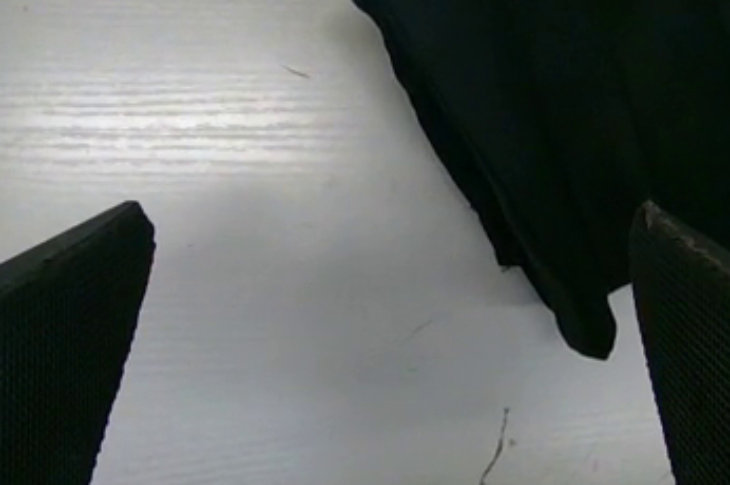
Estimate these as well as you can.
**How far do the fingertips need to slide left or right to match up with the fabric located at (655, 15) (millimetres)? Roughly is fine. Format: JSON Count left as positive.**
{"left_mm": -107}

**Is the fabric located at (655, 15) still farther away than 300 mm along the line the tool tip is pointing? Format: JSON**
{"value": false}

